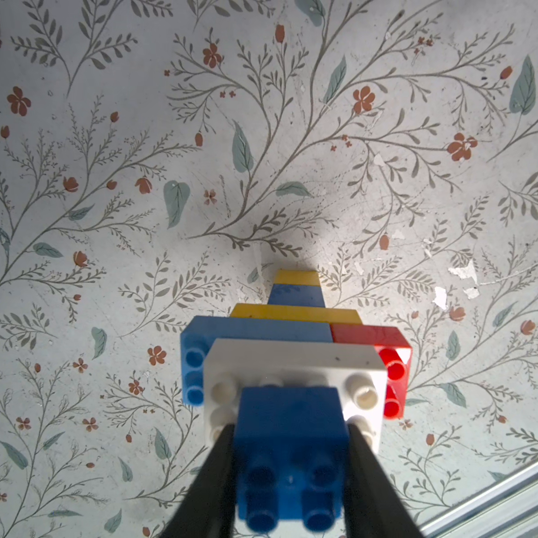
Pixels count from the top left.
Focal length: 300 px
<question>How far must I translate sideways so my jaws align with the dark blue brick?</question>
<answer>Right 0.001 m</answer>
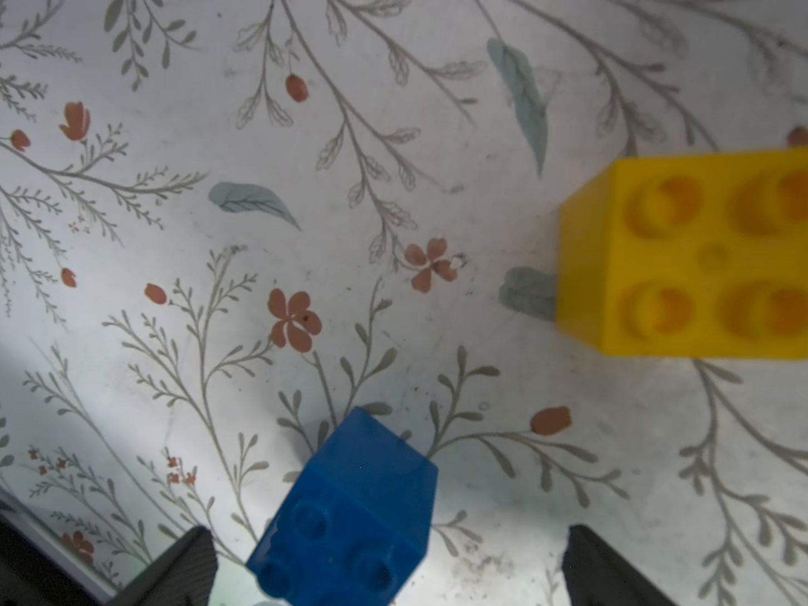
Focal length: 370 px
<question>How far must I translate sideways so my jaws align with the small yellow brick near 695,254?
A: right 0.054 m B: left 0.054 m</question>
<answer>A</answer>
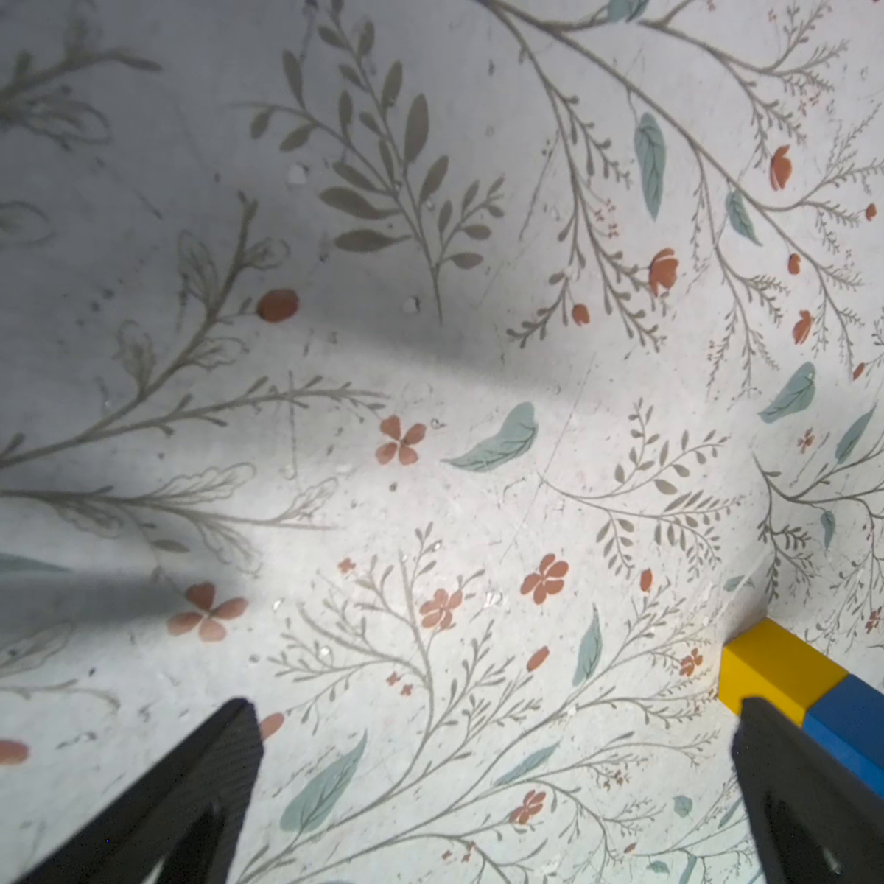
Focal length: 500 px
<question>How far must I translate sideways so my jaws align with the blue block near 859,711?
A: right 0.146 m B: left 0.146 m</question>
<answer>A</answer>
